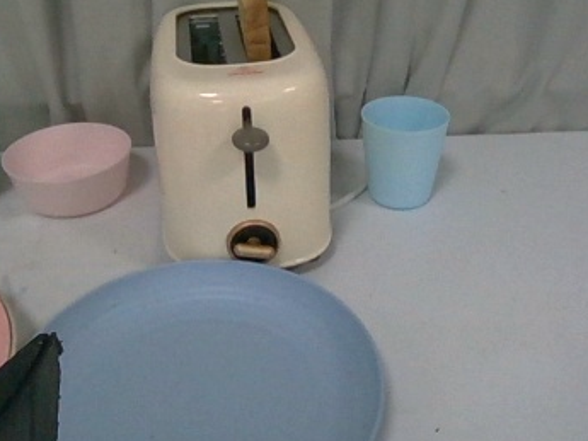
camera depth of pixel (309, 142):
19.0 inches
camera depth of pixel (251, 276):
19.8 inches
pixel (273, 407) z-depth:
16.8 inches
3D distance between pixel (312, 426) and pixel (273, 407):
1.1 inches
